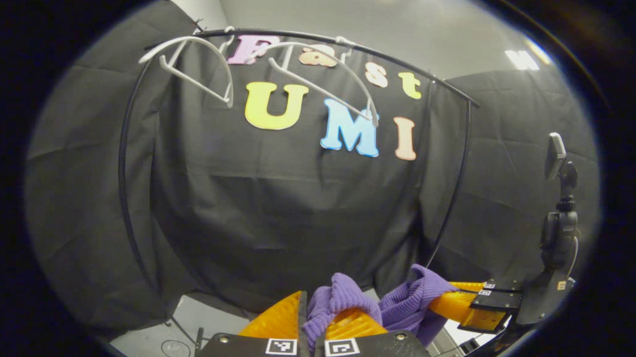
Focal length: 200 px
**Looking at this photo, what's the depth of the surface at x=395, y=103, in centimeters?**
~102.2 cm.

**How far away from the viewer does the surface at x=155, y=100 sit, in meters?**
~0.719 m.

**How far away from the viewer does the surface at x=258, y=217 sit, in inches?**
~35.2 in.

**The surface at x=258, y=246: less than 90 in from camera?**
Yes.

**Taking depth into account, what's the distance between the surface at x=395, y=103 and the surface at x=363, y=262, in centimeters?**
~114.0 cm.

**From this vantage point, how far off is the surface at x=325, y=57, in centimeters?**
~97.6 cm.

